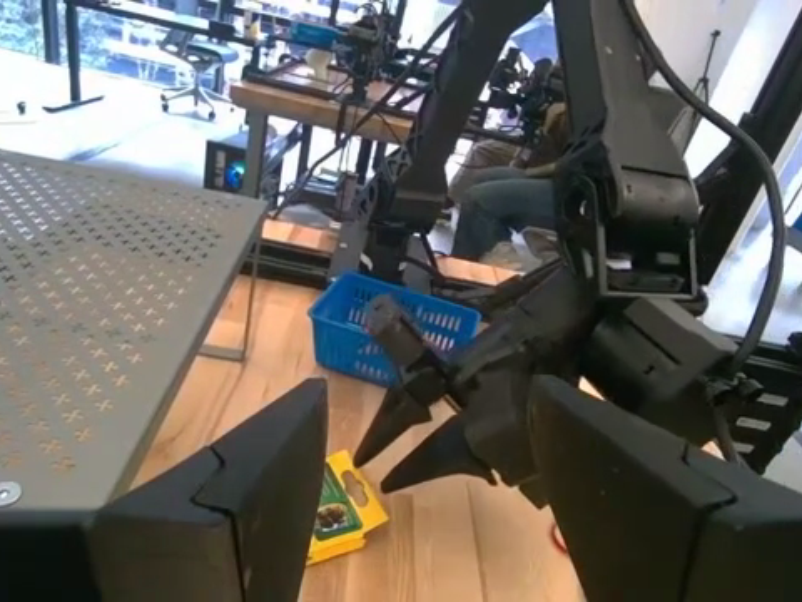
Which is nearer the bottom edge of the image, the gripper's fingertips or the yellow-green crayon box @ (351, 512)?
the yellow-green crayon box @ (351, 512)
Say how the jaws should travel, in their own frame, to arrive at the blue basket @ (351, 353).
4.3 cm left; 15.8 cm down; 36.1 cm forward
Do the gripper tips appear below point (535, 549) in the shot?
no
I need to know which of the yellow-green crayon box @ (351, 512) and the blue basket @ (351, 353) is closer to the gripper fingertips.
the yellow-green crayon box
